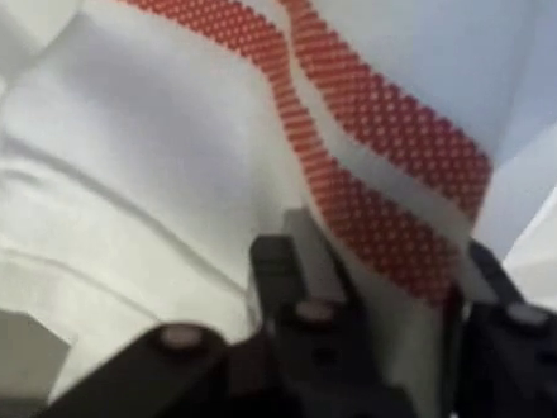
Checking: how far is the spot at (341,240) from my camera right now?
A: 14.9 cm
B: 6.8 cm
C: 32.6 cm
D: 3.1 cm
A
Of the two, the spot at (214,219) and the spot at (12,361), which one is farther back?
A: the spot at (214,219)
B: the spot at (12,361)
B
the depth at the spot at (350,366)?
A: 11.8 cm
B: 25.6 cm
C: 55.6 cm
A
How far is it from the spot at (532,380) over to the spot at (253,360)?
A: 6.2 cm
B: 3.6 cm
B
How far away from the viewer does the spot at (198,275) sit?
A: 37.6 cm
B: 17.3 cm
B
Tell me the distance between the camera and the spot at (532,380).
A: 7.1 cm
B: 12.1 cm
B
